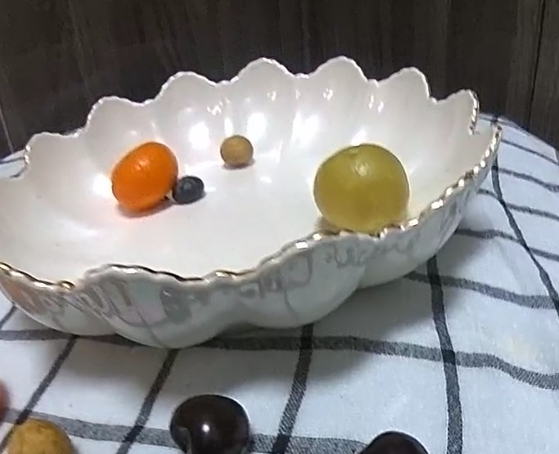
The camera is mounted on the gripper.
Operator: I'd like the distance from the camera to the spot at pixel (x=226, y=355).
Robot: 21.1 cm.
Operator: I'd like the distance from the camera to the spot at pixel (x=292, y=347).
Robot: 20.9 cm.
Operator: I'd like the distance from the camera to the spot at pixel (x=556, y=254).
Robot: 23.9 cm.
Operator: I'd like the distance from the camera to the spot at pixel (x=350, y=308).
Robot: 22.4 cm.
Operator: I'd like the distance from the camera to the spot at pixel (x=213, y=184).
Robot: 34.3 cm.
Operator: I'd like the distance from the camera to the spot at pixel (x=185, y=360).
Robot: 21.1 cm.
